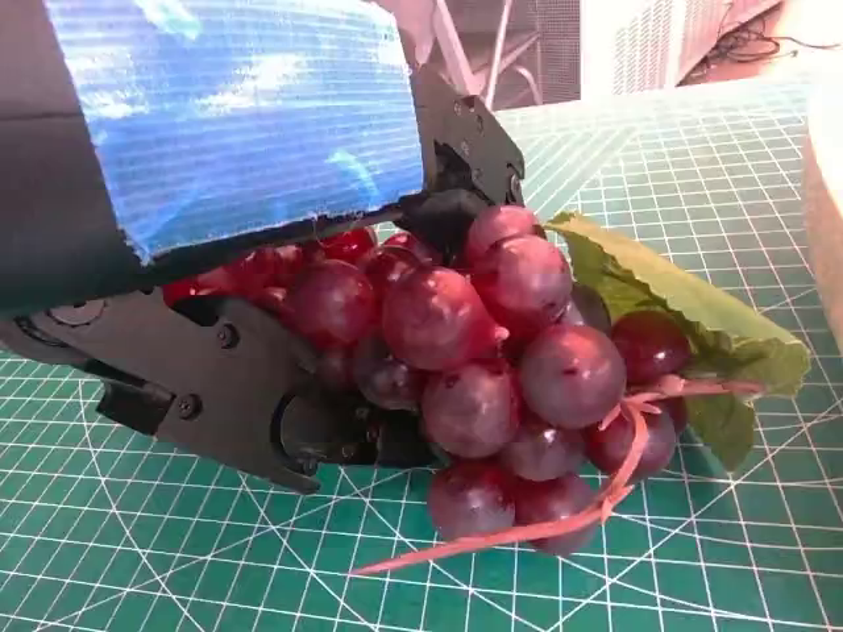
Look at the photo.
How much distance separates the camera from the grape located at (488, 383)?
Answer: 3.6 inches
I'm about to grab the grape located at (488, 383). How wide is it?
Answer: 0.7 inches
Please tell me the depth of the leaf located at (685, 317) as seen from the camera.
Answer: 3.9 inches
